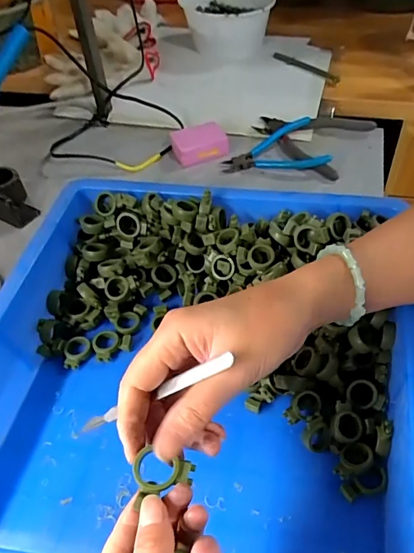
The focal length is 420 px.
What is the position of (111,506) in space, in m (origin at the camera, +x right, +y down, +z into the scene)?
(-0.075, 0.189, 0.319)

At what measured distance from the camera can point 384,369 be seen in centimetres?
34.0

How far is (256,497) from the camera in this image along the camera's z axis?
0.31m

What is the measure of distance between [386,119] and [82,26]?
1.609ft

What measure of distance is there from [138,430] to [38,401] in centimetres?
20.1

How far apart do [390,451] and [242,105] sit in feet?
2.11

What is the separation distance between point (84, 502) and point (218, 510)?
0.11m

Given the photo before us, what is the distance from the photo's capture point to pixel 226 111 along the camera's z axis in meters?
0.80

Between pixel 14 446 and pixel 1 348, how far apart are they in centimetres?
8.7

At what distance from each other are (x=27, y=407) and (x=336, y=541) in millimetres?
302

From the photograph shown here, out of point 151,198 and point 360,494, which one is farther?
point 151,198

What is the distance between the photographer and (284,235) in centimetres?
42.6

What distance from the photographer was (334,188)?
604mm

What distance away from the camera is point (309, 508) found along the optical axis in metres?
0.30

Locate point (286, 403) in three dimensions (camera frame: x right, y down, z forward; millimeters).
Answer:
(73, 120, 359)

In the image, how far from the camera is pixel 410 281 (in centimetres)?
32.1

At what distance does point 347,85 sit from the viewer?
0.78 m

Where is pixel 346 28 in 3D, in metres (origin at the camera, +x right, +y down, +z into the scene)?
(0.301, -0.485, 0.962)

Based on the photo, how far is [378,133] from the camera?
67.6 cm
